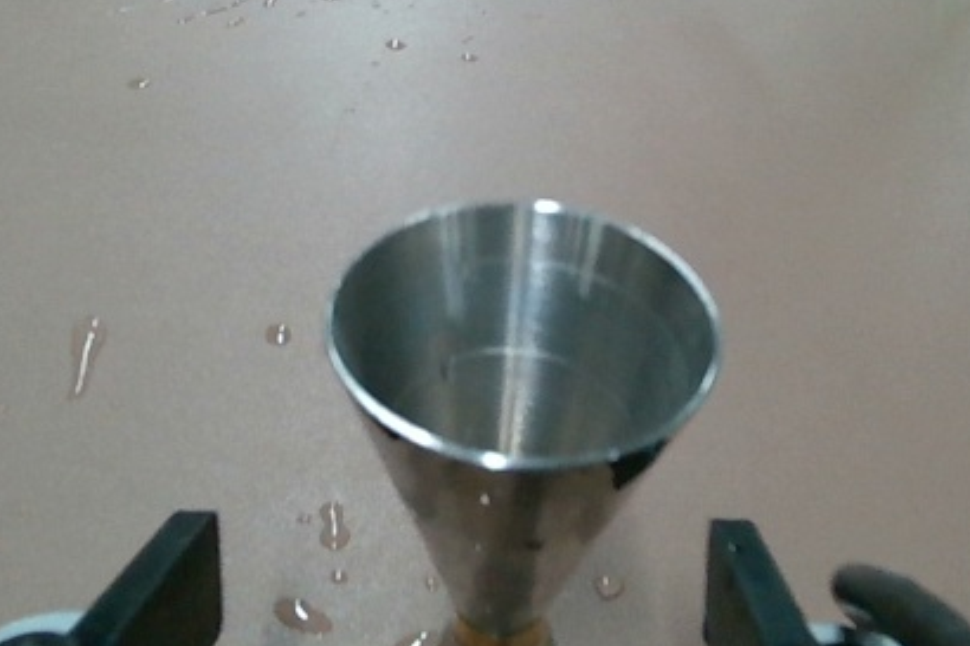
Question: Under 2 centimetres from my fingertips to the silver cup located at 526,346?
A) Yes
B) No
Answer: B

